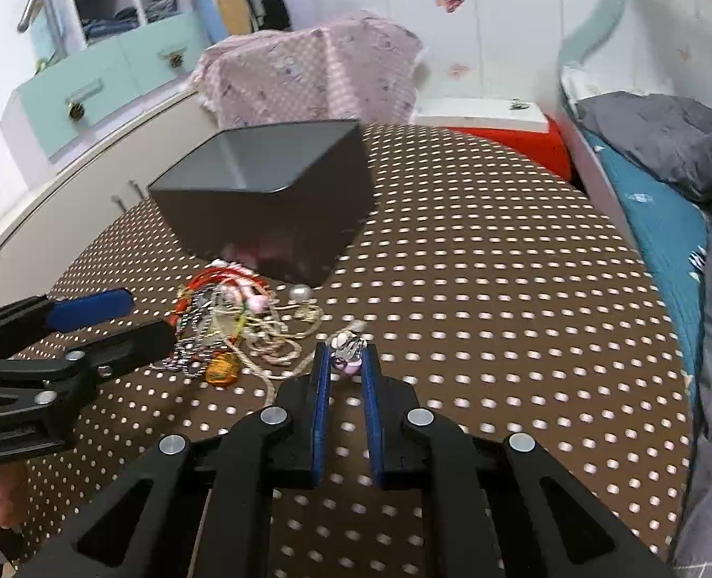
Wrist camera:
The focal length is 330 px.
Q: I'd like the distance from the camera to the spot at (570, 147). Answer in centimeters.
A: about 101.9 cm
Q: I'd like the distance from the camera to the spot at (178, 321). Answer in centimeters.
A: about 18.8 cm
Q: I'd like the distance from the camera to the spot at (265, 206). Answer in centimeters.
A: about 15.6 cm
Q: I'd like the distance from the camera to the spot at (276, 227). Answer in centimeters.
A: about 16.4 cm
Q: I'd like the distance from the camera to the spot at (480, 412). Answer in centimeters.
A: about 12.6 cm
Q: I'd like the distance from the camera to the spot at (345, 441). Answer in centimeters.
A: about 12.8 cm
